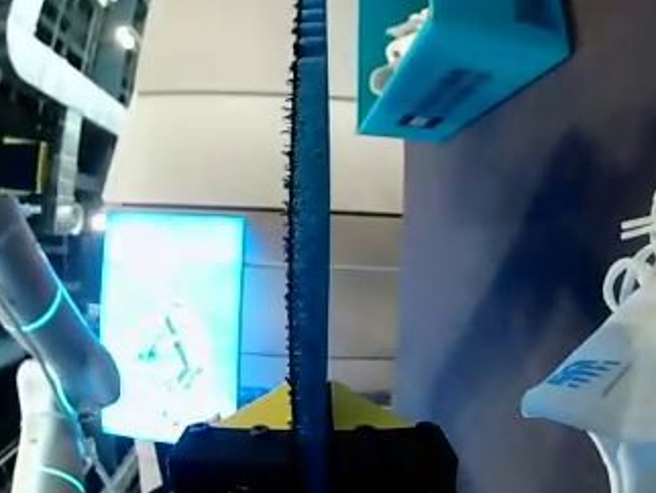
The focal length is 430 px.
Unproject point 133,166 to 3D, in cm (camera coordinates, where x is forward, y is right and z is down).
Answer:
(189.4, -93.7, -38.2)

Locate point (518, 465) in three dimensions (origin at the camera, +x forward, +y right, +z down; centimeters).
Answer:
(38.1, 20.3, 23.4)

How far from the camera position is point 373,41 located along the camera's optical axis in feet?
2.19

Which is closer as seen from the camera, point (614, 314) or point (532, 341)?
point (614, 314)

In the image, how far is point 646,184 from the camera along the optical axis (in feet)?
0.80

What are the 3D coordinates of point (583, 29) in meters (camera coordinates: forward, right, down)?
(0.293, 0.228, -0.187)

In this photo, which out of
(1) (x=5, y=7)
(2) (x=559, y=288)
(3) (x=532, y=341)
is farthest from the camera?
(1) (x=5, y=7)

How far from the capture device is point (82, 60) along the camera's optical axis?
5.17 m

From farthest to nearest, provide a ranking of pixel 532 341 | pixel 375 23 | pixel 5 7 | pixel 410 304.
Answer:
pixel 5 7
pixel 410 304
pixel 375 23
pixel 532 341

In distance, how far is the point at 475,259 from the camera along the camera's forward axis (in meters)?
0.54

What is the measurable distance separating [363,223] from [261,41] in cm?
113.5

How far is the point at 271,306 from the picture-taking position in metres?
1.91

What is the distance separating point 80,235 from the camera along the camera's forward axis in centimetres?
608.2

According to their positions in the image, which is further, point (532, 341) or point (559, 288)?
point (532, 341)

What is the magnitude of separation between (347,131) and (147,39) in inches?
49.23

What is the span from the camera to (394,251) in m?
2.01

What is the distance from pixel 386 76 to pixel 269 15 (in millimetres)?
1907

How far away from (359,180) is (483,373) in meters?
1.59

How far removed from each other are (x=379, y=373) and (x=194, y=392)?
903mm

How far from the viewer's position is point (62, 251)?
5966 mm

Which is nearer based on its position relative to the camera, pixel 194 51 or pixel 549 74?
pixel 549 74

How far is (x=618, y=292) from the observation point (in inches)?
6.72

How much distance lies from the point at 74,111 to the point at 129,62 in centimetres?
112.1
